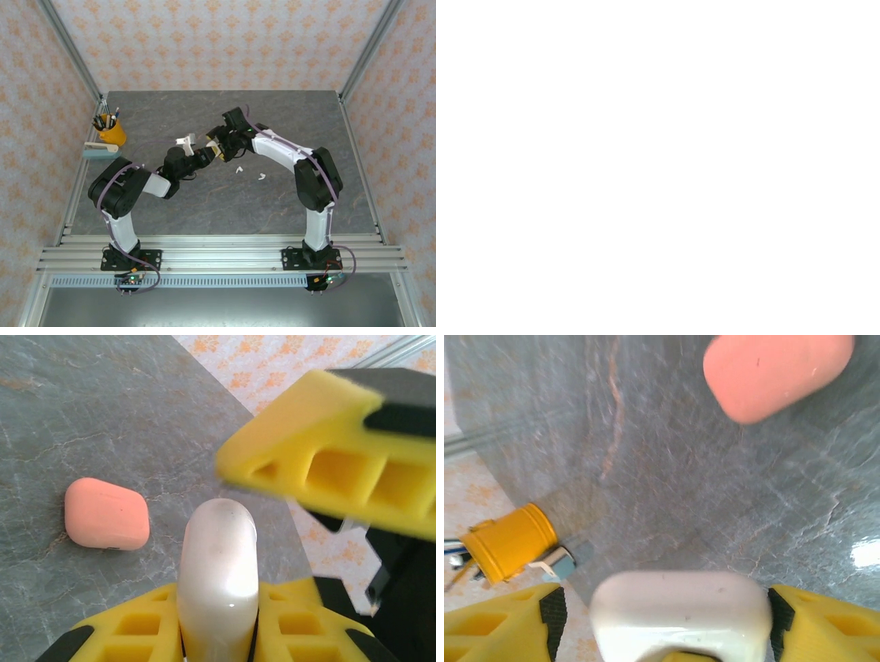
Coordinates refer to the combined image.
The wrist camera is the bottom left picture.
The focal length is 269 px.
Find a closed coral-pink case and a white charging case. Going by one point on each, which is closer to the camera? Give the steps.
Closed coral-pink case: at (107, 514), depth ≈ 16.6 cm
White charging case: at (218, 567), depth ≈ 6.2 cm
Comparison: 6.2 < 16.6
Closer: white charging case
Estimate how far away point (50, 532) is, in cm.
15.3
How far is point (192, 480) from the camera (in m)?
0.315
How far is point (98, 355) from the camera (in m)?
0.256
